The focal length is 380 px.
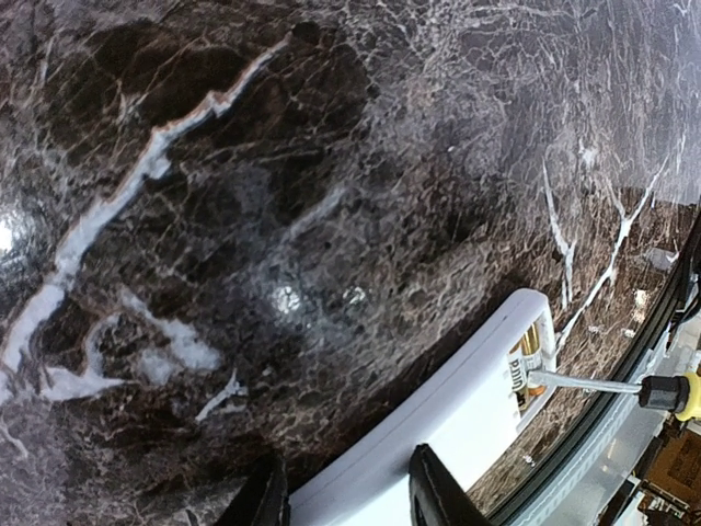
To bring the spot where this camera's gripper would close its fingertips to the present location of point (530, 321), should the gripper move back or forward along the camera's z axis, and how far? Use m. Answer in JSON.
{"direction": "forward", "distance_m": 0.019}

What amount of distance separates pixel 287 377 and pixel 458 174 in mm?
71

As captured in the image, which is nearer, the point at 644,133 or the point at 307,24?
the point at 307,24

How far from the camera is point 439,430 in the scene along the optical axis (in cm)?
9.8

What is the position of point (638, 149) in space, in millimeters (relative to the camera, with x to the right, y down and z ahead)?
(167, -65, 159)

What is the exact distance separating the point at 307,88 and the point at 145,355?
67 millimetres

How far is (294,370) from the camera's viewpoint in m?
0.090

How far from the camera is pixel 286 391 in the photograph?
0.091 m

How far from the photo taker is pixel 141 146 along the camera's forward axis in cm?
6.2

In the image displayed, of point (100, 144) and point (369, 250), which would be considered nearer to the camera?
point (100, 144)

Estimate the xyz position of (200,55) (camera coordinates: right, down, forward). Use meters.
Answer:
(-0.028, -0.041, 0.063)

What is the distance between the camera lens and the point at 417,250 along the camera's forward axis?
9.9cm

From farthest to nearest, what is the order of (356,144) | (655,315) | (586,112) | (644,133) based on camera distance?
(655,315)
(644,133)
(586,112)
(356,144)

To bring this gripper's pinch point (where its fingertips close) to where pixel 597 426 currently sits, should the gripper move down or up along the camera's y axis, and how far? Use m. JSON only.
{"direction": "down", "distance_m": 0.077}

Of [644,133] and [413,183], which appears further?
[644,133]

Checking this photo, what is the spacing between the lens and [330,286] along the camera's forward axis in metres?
0.089

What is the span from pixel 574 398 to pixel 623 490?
581 millimetres

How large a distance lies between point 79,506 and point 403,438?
0.308ft

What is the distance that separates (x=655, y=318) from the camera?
0.822 ft

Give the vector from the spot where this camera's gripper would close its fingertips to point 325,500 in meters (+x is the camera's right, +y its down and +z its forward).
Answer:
(-0.007, 0.010, -0.005)

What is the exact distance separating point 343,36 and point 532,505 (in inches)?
11.85

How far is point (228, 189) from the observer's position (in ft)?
0.238

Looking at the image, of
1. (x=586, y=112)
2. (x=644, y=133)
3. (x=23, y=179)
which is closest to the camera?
(x=23, y=179)

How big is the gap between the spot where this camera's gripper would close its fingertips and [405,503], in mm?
27

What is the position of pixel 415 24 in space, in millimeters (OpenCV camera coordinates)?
(19, -61, 81)

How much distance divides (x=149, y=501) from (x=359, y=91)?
0.119m

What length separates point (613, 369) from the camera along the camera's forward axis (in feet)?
0.710
